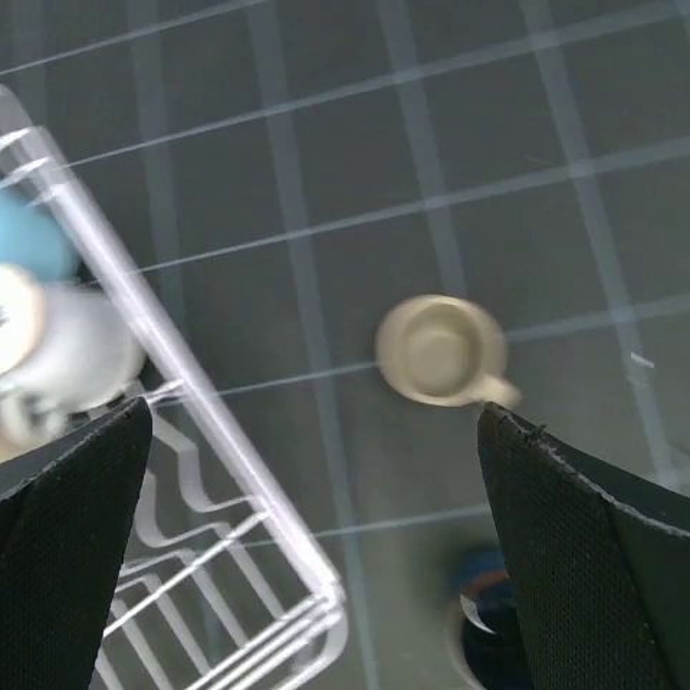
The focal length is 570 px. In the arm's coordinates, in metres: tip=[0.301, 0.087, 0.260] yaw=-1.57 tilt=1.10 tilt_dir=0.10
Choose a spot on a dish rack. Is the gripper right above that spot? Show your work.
Dish rack: pixel (229, 597)
Spot straight below the gripper: (388, 446)
Gap right in the picture ≈ -0.111 m
Gap up in the picture ≈ -0.102 m
Picture right, in the arm's axes = (cos(yaw), sin(yaw)) = (cos(-1.57), sin(-1.57)) = (0.001, -1.000)
Picture up, in the arm's axes = (-sin(yaw), cos(yaw)) = (1.000, 0.001)
Move = gap right × picture right + gap up × picture up = -0.111 × (0.001, -1.000) + (-0.102) × (1.000, 0.001) = (-0.102, 0.111) m
Target = tip + move = (0.301, 0.087) + (-0.102, 0.111) = (0.199, 0.198) m
Distance to move = √((-0.102)² + 0.111²) = 0.151 m
Lined up (within 0.02 m)? 0.151 ≥ 0.02, so no
